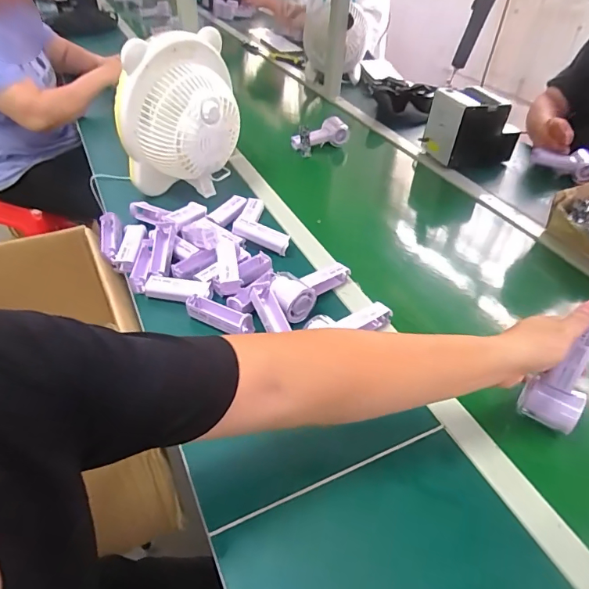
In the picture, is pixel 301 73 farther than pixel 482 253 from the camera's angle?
No

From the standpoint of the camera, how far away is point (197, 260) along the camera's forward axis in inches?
28.47

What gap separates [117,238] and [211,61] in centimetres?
37.9

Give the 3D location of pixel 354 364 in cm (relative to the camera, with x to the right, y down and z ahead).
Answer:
(5.7, 6.7, 41.3)

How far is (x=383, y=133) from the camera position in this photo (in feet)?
4.10

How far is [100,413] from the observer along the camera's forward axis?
301 mm

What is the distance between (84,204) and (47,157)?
17.1 centimetres

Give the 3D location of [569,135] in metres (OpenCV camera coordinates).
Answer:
(0.632, -0.365, 1.025)

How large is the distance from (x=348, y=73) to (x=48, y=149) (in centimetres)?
101.6

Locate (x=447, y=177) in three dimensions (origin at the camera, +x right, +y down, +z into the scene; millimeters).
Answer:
(366, -279, 1059)

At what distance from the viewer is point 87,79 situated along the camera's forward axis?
121.5 centimetres

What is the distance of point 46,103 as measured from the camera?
1111 millimetres

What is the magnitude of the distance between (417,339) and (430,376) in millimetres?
39

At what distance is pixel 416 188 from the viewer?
3.950 feet

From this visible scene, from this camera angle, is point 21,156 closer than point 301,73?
Yes

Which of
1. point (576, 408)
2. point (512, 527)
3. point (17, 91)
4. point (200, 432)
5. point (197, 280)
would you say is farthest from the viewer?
point (17, 91)

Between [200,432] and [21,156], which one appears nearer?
[200,432]

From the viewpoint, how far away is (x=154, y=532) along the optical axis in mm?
566

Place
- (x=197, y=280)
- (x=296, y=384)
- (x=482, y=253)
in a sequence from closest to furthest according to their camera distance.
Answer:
(x=296, y=384), (x=197, y=280), (x=482, y=253)

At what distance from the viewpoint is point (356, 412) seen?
16.72 inches

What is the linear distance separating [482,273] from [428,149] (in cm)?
179.6

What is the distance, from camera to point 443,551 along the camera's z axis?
1.418ft

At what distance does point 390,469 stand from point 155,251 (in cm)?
51.9
